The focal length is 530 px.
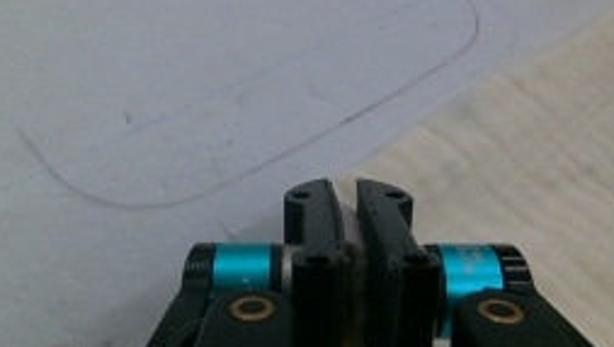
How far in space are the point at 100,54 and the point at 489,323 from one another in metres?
0.117

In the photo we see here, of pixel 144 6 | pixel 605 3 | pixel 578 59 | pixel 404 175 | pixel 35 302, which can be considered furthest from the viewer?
pixel 605 3

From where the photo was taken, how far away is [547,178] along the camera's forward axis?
0.133m

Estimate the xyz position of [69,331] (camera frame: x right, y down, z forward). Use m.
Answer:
(-0.045, 0.030, 0.097)

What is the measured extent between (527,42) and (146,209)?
5.26 inches

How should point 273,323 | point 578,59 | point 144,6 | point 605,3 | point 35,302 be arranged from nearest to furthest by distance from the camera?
point 273,323 → point 35,302 → point 144,6 → point 578,59 → point 605,3

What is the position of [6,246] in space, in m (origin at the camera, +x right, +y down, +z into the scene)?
(-0.061, 0.015, 0.104)

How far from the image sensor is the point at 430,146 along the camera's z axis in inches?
5.13

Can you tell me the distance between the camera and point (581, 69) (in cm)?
17.4

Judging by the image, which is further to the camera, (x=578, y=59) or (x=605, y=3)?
(x=605, y=3)

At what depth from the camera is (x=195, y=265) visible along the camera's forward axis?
79 mm

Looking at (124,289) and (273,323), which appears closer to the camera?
(273,323)

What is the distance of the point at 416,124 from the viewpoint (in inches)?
5.53

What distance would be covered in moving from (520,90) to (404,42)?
0.123 ft

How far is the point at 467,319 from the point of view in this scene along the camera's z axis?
6.8cm

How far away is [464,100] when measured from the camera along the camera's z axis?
0.150 metres

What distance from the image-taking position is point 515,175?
131mm

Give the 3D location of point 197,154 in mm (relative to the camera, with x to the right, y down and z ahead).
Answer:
(-26, -5, 126)

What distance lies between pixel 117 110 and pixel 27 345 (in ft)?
0.194

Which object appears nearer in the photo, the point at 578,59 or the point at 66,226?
the point at 66,226

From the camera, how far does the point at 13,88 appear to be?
0.127 metres

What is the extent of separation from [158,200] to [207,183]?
1.2 centimetres

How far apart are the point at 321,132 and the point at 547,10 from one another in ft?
0.346
